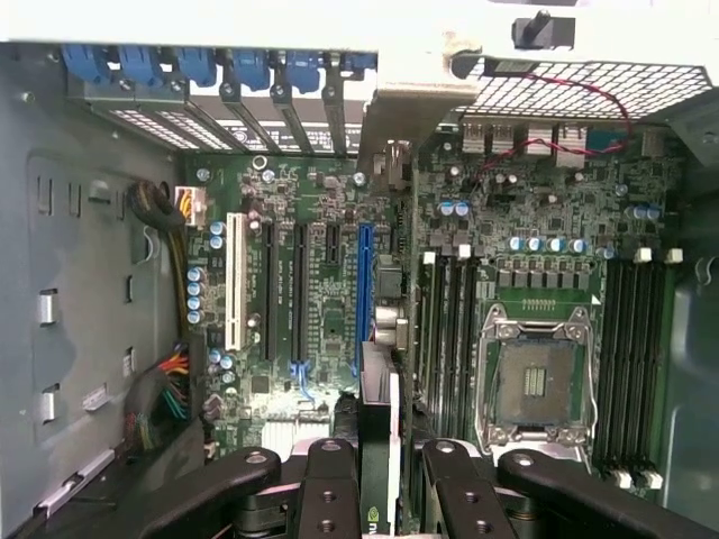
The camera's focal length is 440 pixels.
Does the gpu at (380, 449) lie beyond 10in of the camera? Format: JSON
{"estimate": false}
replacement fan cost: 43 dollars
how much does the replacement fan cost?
43 dollars
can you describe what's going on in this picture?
a black robot gripper is reaching into an open computer case and is around a circuit card standing on edge. behind it there's a green motherboard with expansion slots on the left and an empty-looking cpu socket between memory slots on the right. some bundled cables run along the left side of the case.
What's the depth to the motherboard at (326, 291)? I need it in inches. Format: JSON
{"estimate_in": 11.4}
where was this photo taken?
it's inside an open metal computer case.
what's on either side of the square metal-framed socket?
long black memory slots
